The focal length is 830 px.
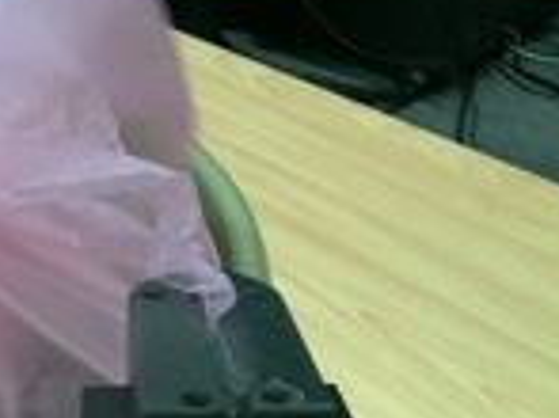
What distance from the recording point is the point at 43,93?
16.3 cm

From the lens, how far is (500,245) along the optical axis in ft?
1.722

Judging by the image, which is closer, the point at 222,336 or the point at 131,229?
the point at 222,336

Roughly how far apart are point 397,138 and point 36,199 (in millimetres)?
490

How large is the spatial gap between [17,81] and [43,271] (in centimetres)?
4.1

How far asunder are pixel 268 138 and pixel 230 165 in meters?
0.043

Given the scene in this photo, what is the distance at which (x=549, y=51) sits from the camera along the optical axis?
2127 mm

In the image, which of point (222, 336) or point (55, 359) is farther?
point (55, 359)

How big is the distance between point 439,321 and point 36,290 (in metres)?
0.352

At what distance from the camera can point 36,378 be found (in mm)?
147

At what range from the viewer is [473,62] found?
196.5cm

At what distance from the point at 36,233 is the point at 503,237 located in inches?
16.66

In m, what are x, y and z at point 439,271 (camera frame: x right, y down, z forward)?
(0.090, 0.037, 0.503)

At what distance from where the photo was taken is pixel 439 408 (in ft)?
1.380

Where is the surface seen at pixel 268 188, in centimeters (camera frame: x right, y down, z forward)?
(-1.0, -1.4, 56.7)

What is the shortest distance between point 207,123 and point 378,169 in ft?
0.437

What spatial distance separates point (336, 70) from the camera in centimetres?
190.0

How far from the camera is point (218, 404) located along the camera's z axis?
7.8 centimetres

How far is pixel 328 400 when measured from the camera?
81 mm

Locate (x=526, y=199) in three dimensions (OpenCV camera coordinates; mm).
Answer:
(153, -5, 563)
